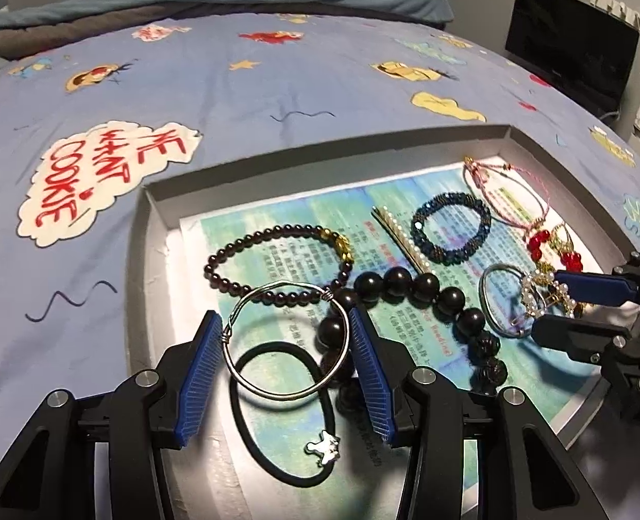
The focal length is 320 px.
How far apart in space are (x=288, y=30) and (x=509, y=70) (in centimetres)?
55.7

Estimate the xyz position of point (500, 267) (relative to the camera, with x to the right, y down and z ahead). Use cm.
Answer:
(10.9, 0.6, 17.0)

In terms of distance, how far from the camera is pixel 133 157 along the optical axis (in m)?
0.202

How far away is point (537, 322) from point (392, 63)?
18.07 inches

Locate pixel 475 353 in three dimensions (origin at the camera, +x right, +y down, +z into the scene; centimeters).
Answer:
(7.3, 4.4, 13.2)

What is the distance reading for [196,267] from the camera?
0.152m

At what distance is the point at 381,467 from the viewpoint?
10.1 centimetres

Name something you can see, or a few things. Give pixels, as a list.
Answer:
- wire bangle (286, 341)

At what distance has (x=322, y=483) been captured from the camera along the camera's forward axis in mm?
95

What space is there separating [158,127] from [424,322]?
0.256m

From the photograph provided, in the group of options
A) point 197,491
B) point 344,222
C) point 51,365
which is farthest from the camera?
point 344,222

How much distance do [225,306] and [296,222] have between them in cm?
6.3

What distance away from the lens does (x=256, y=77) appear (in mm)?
332

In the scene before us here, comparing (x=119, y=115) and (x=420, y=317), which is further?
(x=119, y=115)

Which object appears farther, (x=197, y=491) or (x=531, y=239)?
(x=531, y=239)

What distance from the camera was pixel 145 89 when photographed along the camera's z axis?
29.5 cm

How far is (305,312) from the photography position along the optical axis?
0.468 ft

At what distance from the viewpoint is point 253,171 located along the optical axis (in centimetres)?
16.9
